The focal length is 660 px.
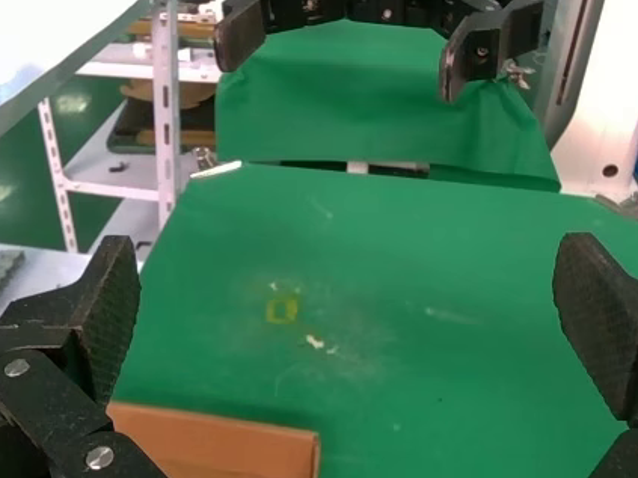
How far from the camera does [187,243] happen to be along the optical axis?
2.468 feet

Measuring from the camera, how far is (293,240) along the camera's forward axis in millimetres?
767

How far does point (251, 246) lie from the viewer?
0.752 metres

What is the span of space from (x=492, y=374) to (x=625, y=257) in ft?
0.894

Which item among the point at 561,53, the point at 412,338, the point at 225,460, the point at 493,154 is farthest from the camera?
the point at 561,53

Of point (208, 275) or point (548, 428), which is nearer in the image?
point (548, 428)

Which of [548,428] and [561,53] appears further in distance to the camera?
[561,53]

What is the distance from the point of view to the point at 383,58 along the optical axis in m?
1.296

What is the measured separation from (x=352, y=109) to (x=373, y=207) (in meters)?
0.541

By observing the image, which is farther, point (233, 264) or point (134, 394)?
point (233, 264)

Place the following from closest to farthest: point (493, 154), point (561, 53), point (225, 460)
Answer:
point (225, 460), point (493, 154), point (561, 53)

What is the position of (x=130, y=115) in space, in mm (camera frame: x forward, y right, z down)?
(1965, -575, -377)

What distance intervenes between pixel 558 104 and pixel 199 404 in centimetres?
151.4

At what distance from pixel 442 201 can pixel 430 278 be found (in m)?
0.160

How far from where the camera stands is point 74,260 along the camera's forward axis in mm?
899

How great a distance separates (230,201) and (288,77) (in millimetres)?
561

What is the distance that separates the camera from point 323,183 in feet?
2.867

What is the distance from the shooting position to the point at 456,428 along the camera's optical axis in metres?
0.568

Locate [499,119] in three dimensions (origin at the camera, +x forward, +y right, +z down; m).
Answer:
(1.288, 0.353, -0.234)

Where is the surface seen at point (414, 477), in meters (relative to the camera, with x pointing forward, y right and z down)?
(0.528, 0.074, 0.188)

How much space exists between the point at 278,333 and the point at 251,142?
0.823 meters

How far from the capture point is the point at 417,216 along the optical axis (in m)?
0.822

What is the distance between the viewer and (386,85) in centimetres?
128.8
